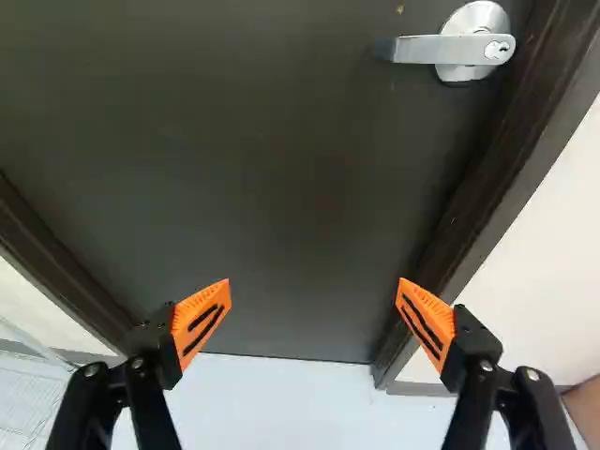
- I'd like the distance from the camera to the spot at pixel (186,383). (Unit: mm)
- It's about 880 millimetres away.
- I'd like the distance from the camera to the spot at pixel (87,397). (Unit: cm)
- About 8.9 centimetres from the camera.
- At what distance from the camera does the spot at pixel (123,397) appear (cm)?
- It's roughly 10.3 centimetres from the lens.
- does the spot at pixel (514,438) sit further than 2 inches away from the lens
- yep
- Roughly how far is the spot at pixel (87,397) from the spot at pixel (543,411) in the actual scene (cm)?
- They're about 18.3 centimetres apart.
